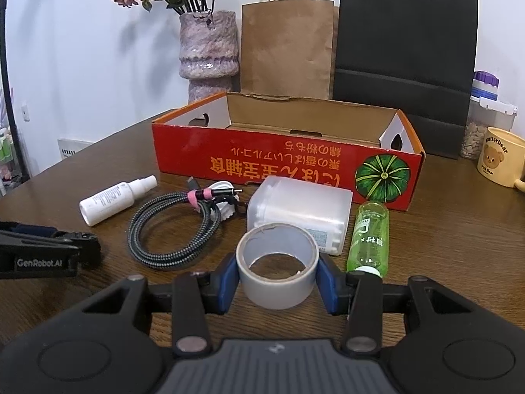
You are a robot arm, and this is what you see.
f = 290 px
### To set a cup at the far left of the pair in the image, next to which object should it go, the yellow bear mug or the green bottle seen at (368, 253)? Answer in JSON.
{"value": "the green bottle"}

### A point one quarter of the way from the green bottle seen at (368, 253) toward the grey tape roll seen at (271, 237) lies on which side of the green bottle seen at (368, 253), right or left? Answer in JSON.
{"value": "left"}

### Suppose the yellow bear mug stays put and the grey tape roll gets nudged toward it. Seen from the camera, does the grey tape roll slide right or left? Answer in JSON.
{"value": "right"}

### If someone denied that the green bottle seen at (368, 253) is nearer the camera than the yellow bear mug, would they be wrong or right? Answer in JSON.
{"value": "wrong"}

### When rendering a z-buffer whose values increase with distance from the camera, which has the smaller value, the yellow bear mug or the green bottle seen at (368, 253)? Answer in JSON.
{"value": "the green bottle"}

### Before grasping, the arm should get the black paper bag seen at (407, 32) into the image centre. Should the camera yaw right or left? Answer in JSON.
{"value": "right"}

